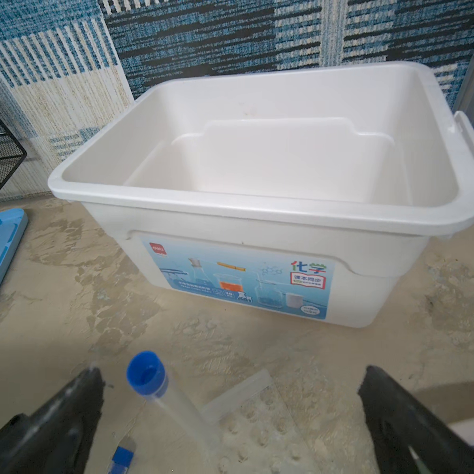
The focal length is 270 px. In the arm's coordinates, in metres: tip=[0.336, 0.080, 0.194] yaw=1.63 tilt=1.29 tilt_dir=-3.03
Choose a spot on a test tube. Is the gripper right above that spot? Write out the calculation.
Test tube: pixel (151, 382)
Where the gripper would land: (269, 472)
Gap right in the picture ≈ -0.040 m
Gap up in the picture ≈ 0.009 m
Picture right, in the arm's axes = (cos(yaw), sin(yaw)) = (cos(1.63), sin(1.63)) = (-0.059, 0.998)
Picture up, in the arm's axes = (-sin(yaw), cos(yaw)) = (-0.998, -0.059)
Move = gap right × picture right + gap up × picture up = -0.040 × (-0.059, 0.998) + 0.009 × (-0.998, -0.059) = (-0.007, -0.040) m
New position = tip + move = (0.336, 0.080) + (-0.007, -0.040) = (0.329, 0.040) m
Distance to move = √((-0.007)² + (-0.040)²) = 0.041 m
Lined up (within 0.02 m)? 0.041 ≥ 0.02, so no
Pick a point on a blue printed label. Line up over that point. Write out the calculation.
Blue printed label: pixel (269, 280)
Where the gripper would land: (269, 472)
Gap right in the picture ≈ 0.019 m
Gap up in the picture ≈ 0.117 m
Picture right, in the arm's axes = (cos(yaw), sin(yaw)) = (cos(1.63), sin(1.63)) = (-0.059, 0.998)
Picture up, in the arm's axes = (-sin(yaw), cos(yaw)) = (-0.998, -0.059)
Move = gap right × picture right + gap up × picture up = 0.019 × (-0.059, 0.998) + 0.117 × (-0.998, -0.059) = (-0.118, 0.012) m
New position = tip + move = (0.336, 0.080) + (-0.118, 0.012) = (0.218, 0.092) m
Distance to move = √((-0.118)² + 0.012²) = 0.119 m
Lined up to begin with (within 0.02 m)? 0.119 ≥ 0.02, so no
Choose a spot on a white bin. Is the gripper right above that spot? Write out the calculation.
White bin: pixel (262, 149)
Where the gripper would land: (269, 472)
Gap right in the picture ≈ 0.032 m (measured in the arm's xy plane; from this camera angle, the point appears left of the landing spot)
Gap up in the picture ≈ 0.319 m
Picture right, in the arm's axes = (cos(yaw), sin(yaw)) = (cos(1.63), sin(1.63)) = (-0.059, 0.998)
Picture up, in the arm's axes = (-sin(yaw), cos(yaw)) = (-0.998, -0.059)
Move = gap right × picture right + gap up × picture up = 0.032 × (-0.059, 0.998) + 0.319 × (-0.998, -0.059) = (-0.320, 0.013) m
New position = tip + move = (0.336, 0.080) + (-0.320, 0.013) = (0.016, 0.093) m
Distance to move = √((-0.320)² + 0.013²) = 0.320 m
Lined up (within 0.02 m)? 0.320 ≥ 0.02, so no
